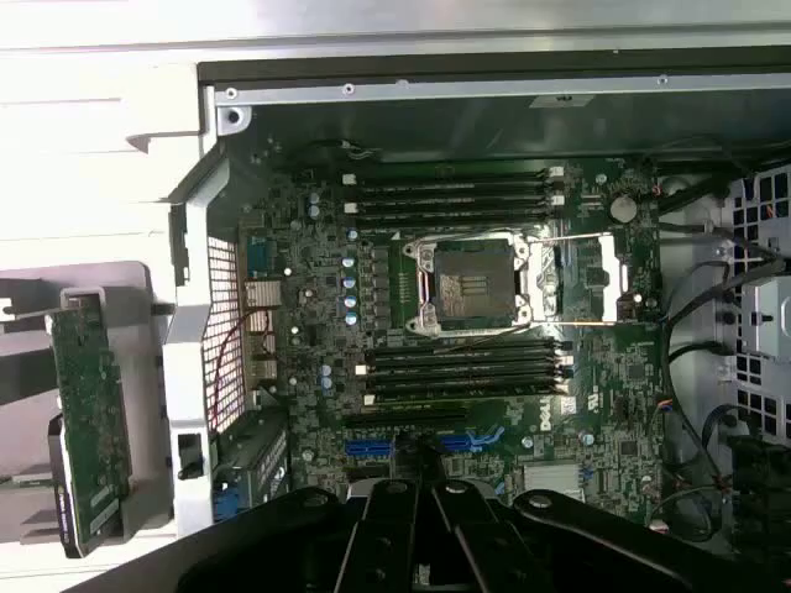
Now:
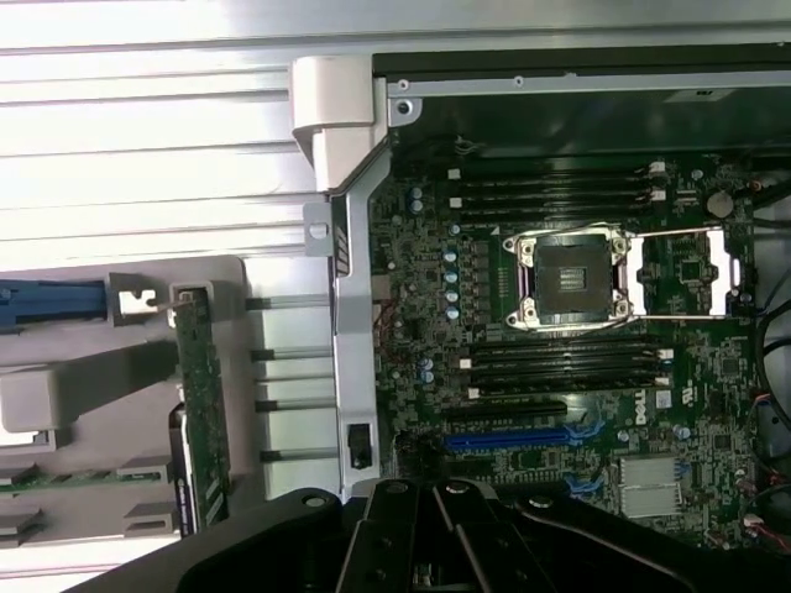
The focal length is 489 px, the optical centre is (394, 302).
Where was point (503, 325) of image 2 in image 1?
[404, 331]
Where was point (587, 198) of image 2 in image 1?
[488, 202]
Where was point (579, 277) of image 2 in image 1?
[480, 282]
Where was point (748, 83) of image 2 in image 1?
[584, 90]
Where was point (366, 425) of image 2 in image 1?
[197, 435]
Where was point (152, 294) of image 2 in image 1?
[8, 302]
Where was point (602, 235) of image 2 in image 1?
[504, 240]
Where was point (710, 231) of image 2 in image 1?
[601, 236]
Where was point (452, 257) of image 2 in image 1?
[350, 262]
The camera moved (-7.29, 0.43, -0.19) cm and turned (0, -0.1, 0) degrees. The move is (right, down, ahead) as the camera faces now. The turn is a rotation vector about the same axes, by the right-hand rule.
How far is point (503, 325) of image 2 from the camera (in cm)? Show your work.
Match in image 1: (404, 331)
Lens distortion: small
With the camera's turn undone = (404, 331) rotated by (0, 0.1, 0) degrees = (405, 331)
Shift in x = 405 - 503 = -98 px
Pixels from centre = 405 - 394 = 11 px
Depth = (focal length * move right - pixels from centre * move ahead) / shift = (489 * (-7.29) - 11 * (-0.19)) / (-98) = (-3564.81 - (-2.09)) / (-98) = -3562.72 / (-98) = 36.4 cm
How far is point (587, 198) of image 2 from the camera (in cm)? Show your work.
Match in image 1: (488, 202)
Lens distortion: small
With the camera's turn undone = (488, 202) rotated by (0, 0.1, 0) degrees = (489, 202)
Shift in x = 489 - 587 = -98 px
Pixels from centre = 489 - 394 = 95 px
Depth = (focal length * move right - pixels from centre * move ahead) / shift = (489 * (-7.29) - 95 * (-0.19)) / (-98) = (-3564.81 - (-18.05)) / (-98) = -3546.76 / (-98) = 36.2 cm
